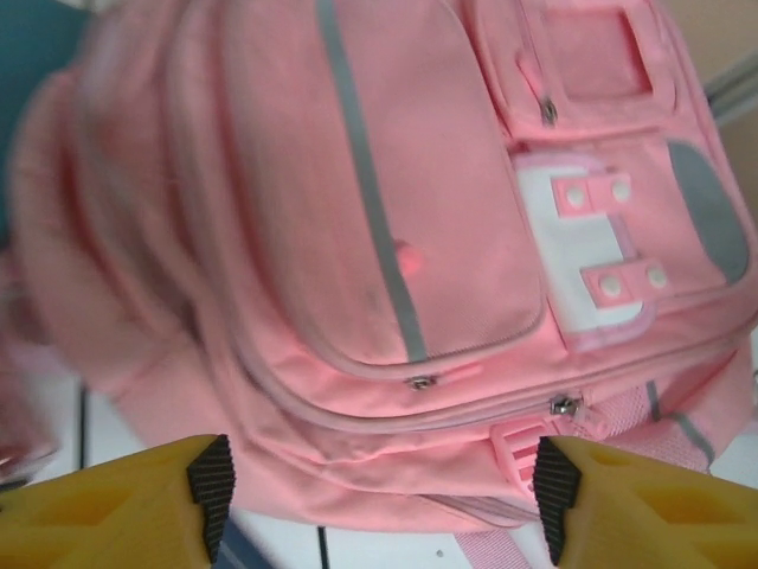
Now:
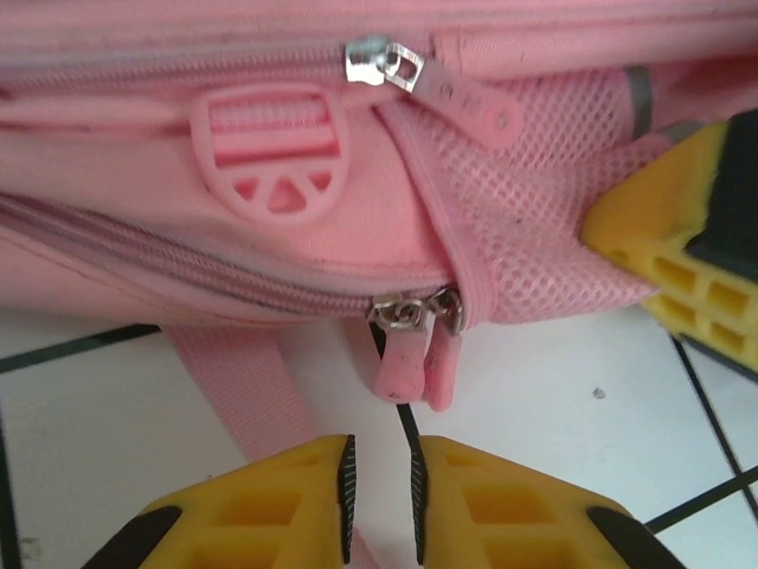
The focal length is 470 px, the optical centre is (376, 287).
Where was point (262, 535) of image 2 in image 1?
on the gripper
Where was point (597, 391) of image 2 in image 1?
[439, 552]
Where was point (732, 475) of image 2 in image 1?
out of view
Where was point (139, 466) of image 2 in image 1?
out of view
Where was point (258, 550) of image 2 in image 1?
on the gripper
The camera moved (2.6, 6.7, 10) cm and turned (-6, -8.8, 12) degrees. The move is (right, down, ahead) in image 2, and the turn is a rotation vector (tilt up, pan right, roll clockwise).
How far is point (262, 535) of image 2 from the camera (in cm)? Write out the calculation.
Match in image 1: it moves with the camera, so can't triangulate
Estimated depth ~ 5.8 cm
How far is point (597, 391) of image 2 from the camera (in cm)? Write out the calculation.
Match in image 1: (439, 552)
Lens distortion: small
With the camera's turn undone = (439, 552) rotated by (6, 8.8, -12) degrees = (558, 474)
Parallax in y = 474 - 391 = 83 px
Pixels from centre = 474 - 287 = 187 px
Depth = (focal length * move down - pixels from centre * move ahead) / parallax = (470 * 6.7 - 187 * 10) / 83 = (3149 - 1870) / 83 = 1279 / 83 = 15.4 cm
